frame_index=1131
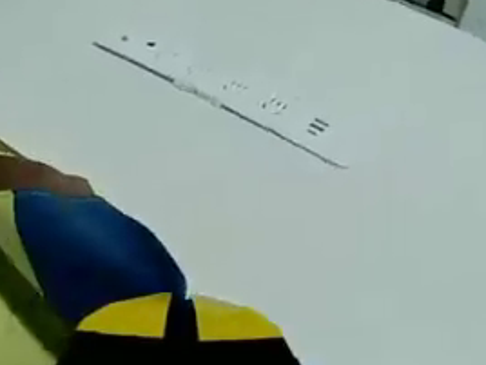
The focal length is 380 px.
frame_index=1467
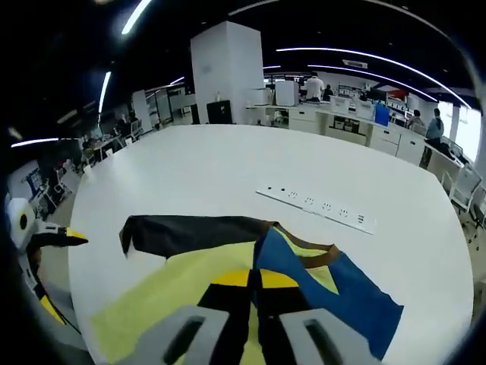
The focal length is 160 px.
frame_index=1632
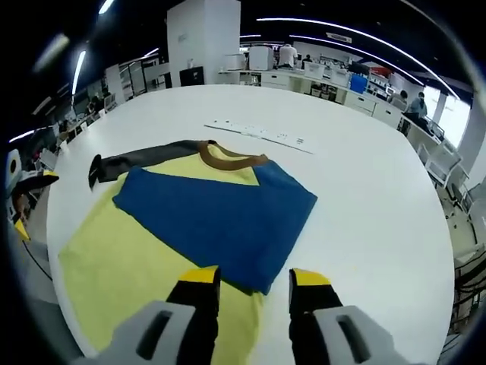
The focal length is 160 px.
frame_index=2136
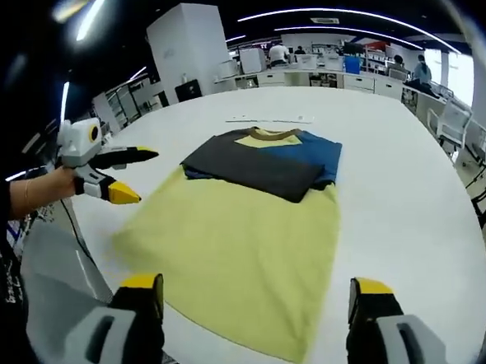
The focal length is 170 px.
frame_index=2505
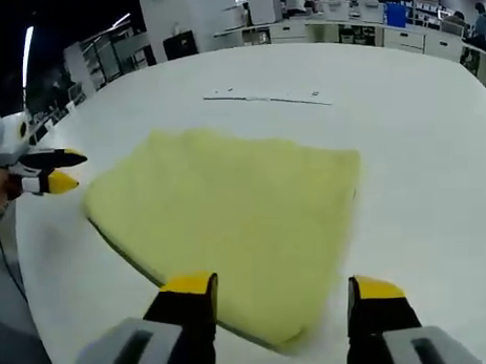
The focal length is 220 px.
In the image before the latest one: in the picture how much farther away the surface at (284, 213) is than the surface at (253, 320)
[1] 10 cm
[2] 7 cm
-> 1
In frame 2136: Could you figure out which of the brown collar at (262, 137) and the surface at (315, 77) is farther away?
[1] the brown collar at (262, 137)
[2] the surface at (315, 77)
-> 2
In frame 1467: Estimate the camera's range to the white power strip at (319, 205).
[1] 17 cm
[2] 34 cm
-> 2
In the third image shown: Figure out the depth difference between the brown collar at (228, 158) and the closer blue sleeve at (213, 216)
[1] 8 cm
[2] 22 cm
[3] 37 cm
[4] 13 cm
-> 1
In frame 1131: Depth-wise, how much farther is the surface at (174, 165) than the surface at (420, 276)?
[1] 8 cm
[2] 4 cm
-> 2
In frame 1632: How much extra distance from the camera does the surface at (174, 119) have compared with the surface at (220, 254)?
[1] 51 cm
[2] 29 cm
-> 2
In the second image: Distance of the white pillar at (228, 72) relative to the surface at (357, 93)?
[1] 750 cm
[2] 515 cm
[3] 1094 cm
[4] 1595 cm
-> 2
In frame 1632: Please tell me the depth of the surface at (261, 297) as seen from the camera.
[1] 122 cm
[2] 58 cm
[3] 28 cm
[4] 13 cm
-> 4
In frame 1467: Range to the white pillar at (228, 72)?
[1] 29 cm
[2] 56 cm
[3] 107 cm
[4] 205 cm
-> 4
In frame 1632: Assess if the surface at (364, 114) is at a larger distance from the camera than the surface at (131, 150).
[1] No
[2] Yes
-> 2
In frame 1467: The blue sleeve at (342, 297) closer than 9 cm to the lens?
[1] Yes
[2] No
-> 2
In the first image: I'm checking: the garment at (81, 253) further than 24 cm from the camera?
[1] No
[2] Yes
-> 1
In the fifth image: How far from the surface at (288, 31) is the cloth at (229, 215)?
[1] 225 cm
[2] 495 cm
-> 1
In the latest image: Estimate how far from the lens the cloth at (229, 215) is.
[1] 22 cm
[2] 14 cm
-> 1
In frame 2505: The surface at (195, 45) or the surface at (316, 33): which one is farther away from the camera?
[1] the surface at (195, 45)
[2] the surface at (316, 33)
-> 1
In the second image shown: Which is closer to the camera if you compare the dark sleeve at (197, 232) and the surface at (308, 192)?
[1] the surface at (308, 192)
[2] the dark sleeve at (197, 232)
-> 2
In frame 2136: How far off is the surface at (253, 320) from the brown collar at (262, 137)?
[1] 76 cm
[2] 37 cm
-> 2
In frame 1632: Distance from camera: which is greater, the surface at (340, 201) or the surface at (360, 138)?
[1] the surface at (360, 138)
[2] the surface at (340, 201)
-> 1
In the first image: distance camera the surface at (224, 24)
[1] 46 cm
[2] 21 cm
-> 1
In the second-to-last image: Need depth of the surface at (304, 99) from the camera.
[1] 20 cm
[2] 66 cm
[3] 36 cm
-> 2
